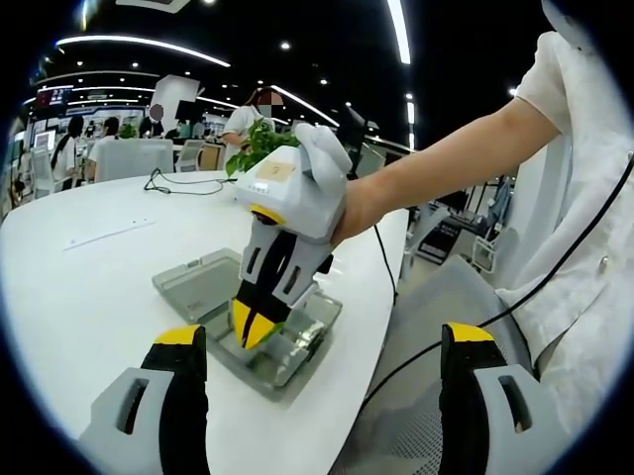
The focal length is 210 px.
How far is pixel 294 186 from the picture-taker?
124mm

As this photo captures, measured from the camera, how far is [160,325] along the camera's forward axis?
0.619ft

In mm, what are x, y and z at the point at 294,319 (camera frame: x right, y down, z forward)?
(-40, 120, 285)

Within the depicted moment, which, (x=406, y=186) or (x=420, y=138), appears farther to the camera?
(x=420, y=138)

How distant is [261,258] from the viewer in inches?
7.23

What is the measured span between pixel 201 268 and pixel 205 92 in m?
6.024

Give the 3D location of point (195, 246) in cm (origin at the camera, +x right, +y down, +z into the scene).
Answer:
(-26.1, 2.2, 37.5)

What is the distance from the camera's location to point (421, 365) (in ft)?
0.618

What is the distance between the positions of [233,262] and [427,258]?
9.837 feet

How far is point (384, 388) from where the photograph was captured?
19.5 centimetres

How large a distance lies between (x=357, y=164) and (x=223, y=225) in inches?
73.50

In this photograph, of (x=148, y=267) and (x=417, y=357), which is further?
(x=148, y=267)

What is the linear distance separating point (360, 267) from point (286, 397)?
36.1 cm

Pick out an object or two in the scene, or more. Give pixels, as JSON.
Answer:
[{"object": "box", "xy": [297, 347]}]

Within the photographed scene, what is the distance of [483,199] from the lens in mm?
3501

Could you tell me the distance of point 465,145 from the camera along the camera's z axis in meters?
0.174

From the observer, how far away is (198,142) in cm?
231.2

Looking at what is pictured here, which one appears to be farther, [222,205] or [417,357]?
[222,205]
